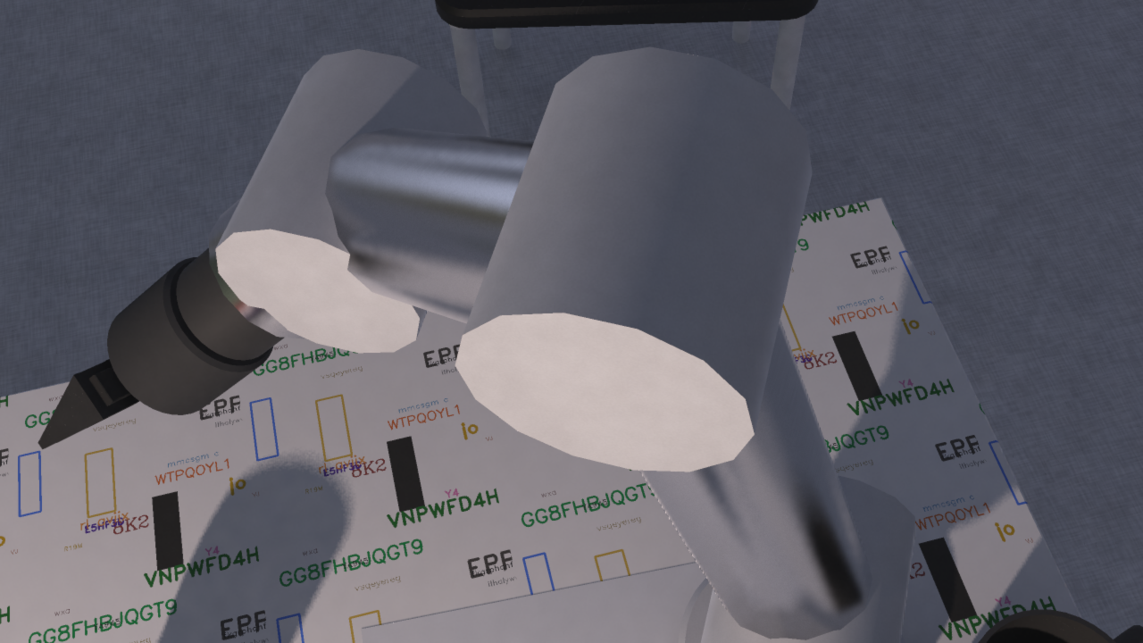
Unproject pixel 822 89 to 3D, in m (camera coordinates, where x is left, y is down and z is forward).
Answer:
(-0.387, -0.357, 1.914)

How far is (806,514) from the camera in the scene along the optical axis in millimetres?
523

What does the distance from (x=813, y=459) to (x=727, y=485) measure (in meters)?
0.05

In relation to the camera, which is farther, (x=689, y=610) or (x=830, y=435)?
(x=830, y=435)

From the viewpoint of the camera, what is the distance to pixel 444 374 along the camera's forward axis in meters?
0.88

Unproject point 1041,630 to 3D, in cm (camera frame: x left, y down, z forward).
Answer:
(-26.2, 17.2, 69.3)

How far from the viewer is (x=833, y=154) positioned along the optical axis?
1.85m

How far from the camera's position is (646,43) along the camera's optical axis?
197.9 centimetres

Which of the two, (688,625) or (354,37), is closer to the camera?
(688,625)

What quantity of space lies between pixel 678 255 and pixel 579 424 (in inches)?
3.12

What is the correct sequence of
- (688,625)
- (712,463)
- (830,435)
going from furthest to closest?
(830,435) > (688,625) > (712,463)

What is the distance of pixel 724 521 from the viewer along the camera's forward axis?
506 millimetres

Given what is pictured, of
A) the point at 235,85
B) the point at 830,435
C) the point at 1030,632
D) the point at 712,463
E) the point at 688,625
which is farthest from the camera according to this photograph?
the point at 235,85

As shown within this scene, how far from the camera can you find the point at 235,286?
595 millimetres

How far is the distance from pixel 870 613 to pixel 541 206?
1.073ft

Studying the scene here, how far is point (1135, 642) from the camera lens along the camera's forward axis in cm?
67.7

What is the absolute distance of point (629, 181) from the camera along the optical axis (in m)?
0.39

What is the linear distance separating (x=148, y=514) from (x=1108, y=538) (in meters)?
1.17

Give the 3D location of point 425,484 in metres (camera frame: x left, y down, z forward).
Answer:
(0.098, 0.110, 0.838)

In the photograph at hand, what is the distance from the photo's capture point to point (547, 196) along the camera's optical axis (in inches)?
15.70

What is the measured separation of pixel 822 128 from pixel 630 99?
1526mm

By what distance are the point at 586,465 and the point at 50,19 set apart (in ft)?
5.30

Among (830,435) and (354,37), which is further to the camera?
(354,37)
